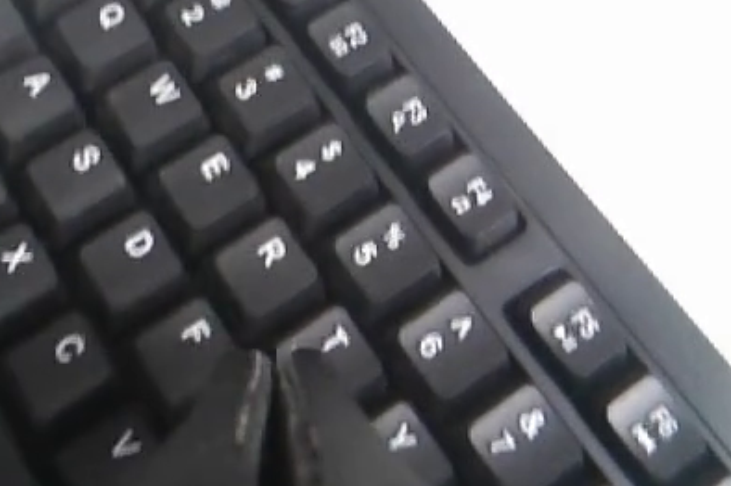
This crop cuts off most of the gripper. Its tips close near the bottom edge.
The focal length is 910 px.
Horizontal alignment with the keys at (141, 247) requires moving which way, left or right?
Left.
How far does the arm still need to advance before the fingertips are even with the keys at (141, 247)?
About 1.8 in.
